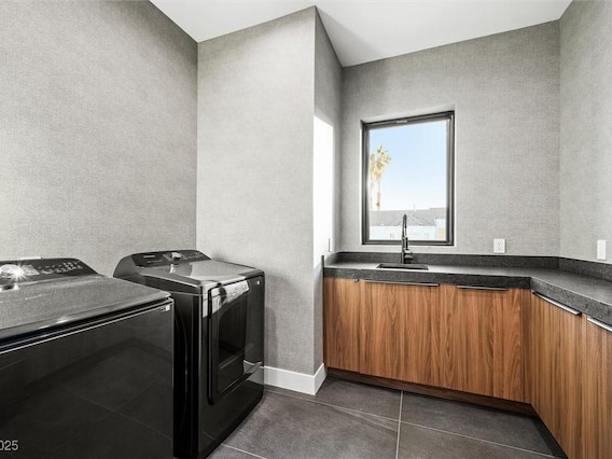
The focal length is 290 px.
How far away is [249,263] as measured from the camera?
227 cm

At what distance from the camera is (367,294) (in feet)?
7.03

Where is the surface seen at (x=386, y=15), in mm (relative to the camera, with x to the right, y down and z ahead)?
(594, -1586, 2154)

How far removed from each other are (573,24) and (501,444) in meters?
2.76

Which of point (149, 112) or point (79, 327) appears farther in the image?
point (149, 112)

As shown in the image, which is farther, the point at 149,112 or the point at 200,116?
the point at 200,116

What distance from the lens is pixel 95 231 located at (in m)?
1.71

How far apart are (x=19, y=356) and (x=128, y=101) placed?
1709mm

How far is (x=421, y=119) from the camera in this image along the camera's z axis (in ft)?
8.88

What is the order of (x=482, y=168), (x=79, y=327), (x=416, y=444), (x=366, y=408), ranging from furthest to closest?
1. (x=482, y=168)
2. (x=366, y=408)
3. (x=416, y=444)
4. (x=79, y=327)

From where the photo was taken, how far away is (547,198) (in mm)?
2237

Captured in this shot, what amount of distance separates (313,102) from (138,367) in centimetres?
187

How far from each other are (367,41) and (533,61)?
4.26 feet

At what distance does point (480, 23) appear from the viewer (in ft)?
7.38

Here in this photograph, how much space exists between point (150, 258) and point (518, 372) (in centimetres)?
244

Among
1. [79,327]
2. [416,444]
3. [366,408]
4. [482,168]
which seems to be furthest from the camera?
[482,168]

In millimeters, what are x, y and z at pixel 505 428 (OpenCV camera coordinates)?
(1184, 1179, 1730)

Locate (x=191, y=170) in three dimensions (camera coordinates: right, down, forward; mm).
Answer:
(-968, -494, 2426)

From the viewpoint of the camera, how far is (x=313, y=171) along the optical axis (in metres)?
2.09

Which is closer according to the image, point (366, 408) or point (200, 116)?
point (366, 408)

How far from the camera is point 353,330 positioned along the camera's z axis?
7.18 feet

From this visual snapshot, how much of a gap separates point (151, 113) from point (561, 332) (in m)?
2.80

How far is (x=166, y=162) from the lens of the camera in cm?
220
